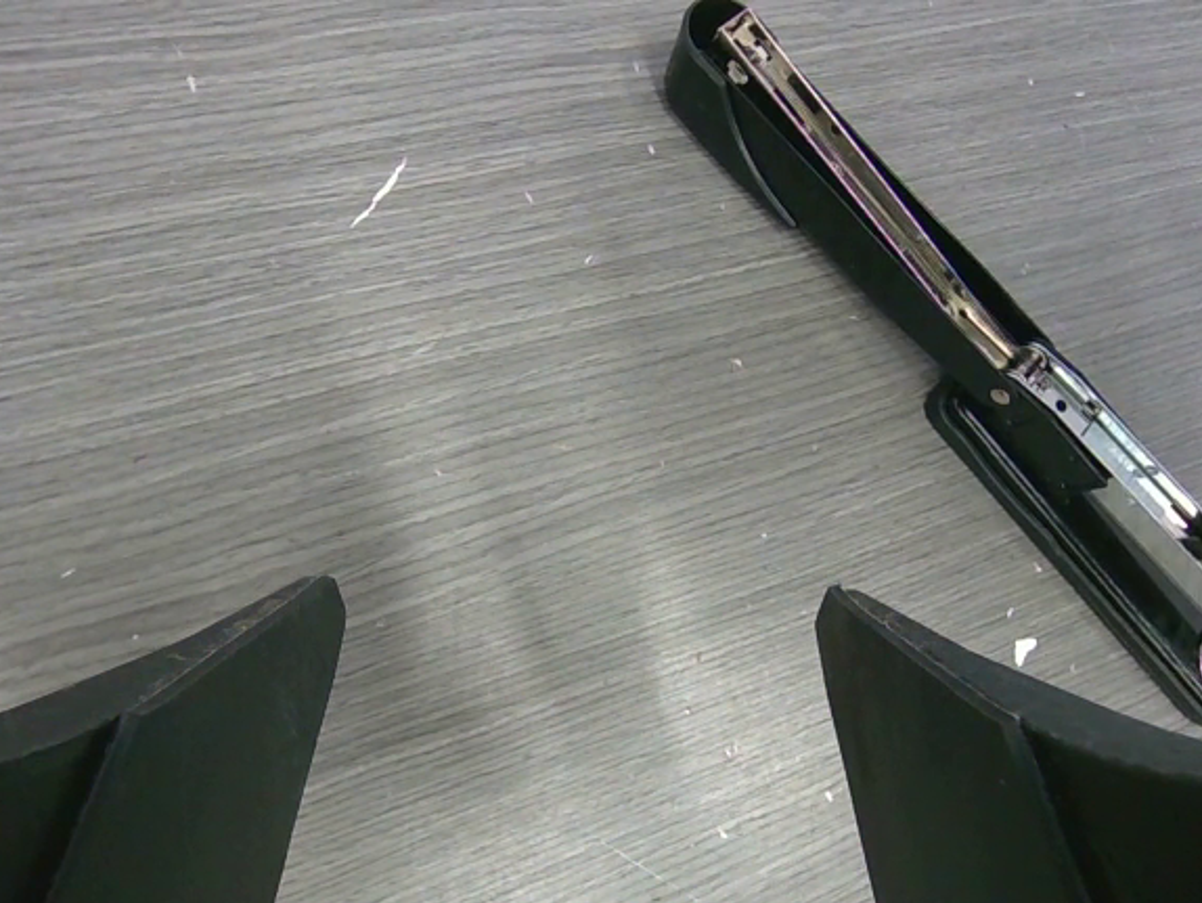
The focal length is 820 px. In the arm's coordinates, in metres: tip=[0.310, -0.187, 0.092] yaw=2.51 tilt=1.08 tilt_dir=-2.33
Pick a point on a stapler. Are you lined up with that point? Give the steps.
Stapler: pixel (1171, 585)
Going straight down, the gripper lands at: (508, 618)
Offset right in the picture: about 0.204 m
Offset up in the picture: about 0.014 m
Picture right, in the arm's axes = (cos(yaw), sin(yaw)) = (cos(2.51), sin(2.51)) = (-0.807, 0.590)
Picture up, in the arm's axes = (-sin(yaw), cos(yaw)) = (-0.590, -0.807)
Move = offset right * picture right + offset up * picture up = 0.204 * (-0.807, 0.590) + 0.014 * (-0.590, -0.807) = (-0.173, 0.109) m
New position = tip + move = (0.310, -0.187) + (-0.173, 0.109) = (0.137, -0.078) m
Distance to move = sqrt((-0.173)^2 + 0.109^2) = 0.204 m
Lined up (within 0.02 m)? 0.204 >= 0.02, so no
